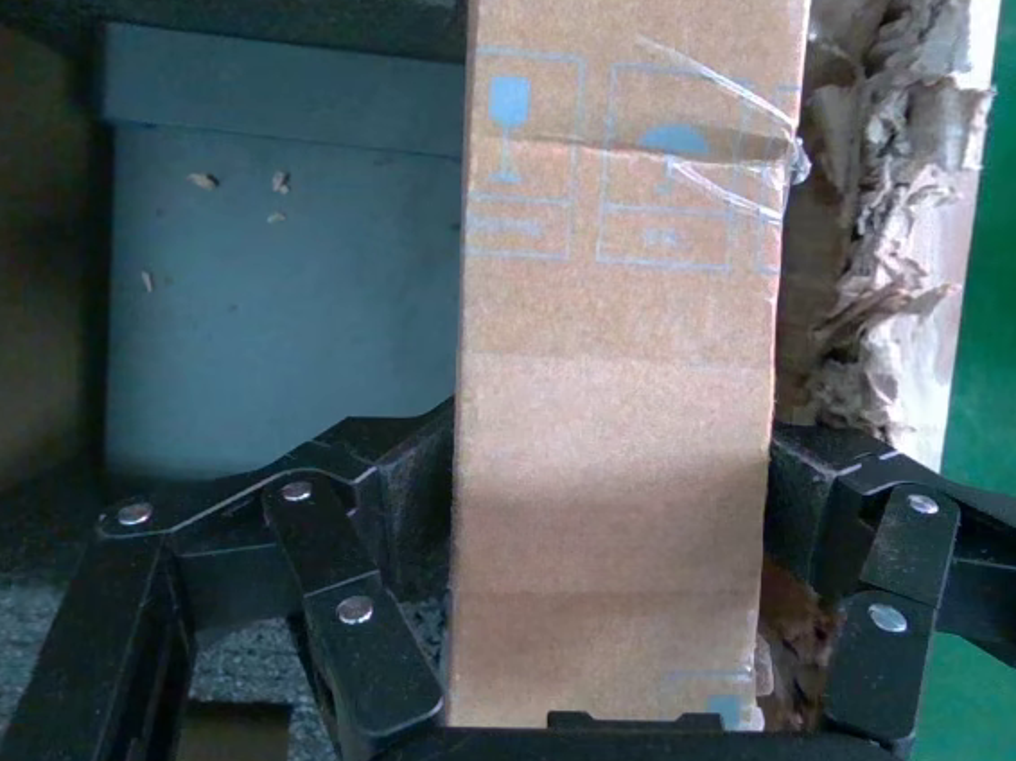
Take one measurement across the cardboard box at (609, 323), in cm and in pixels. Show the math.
Physical size ≈ 4.9 cm
Edges: (463, 319), (772, 328)
Apparent size = √((772 - 463)² + (328 - 319)²) = 309 px
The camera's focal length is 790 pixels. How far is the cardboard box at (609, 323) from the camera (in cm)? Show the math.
Depth = focal length · physical size / apparent size = 790 · 4.9 / 309 = 12.5 cm
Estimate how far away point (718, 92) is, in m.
0.121
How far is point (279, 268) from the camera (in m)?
0.364
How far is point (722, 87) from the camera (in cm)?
12.1
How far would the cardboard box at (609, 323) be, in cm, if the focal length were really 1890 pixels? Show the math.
Depth = focal length · physical size / apparent size = 1890 · 4.9 / 309 = 30.0 cm
